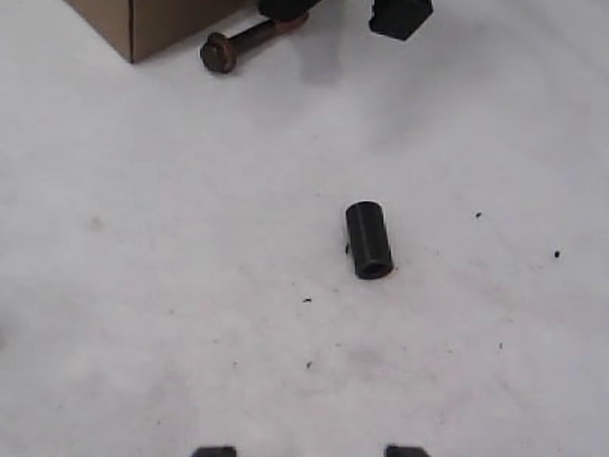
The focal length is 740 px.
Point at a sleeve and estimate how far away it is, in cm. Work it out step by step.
Position in the image: (370, 239)
Opposite edges: (358, 202), (374, 278)
Apparent size = √((374 - 358)² + (278 - 202)²) = 78 px
Physical size ≈ 3.7 cm
Depth = focal length · physical size / apparent size = 740 · 3.7 / 78 = 35.1 cm
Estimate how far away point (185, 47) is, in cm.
39.4
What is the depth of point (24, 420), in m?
0.29
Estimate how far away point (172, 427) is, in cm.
29.6
